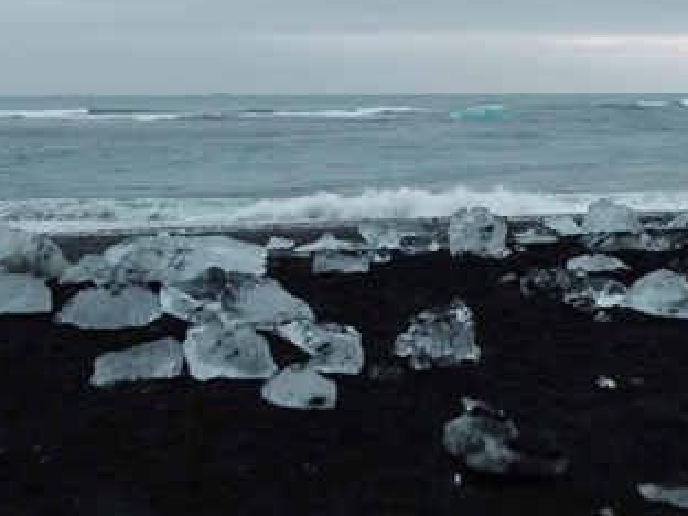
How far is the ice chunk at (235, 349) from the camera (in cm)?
302.1
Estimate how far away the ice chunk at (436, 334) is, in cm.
324.8
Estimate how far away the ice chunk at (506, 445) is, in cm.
227.1
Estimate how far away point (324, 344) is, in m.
3.121
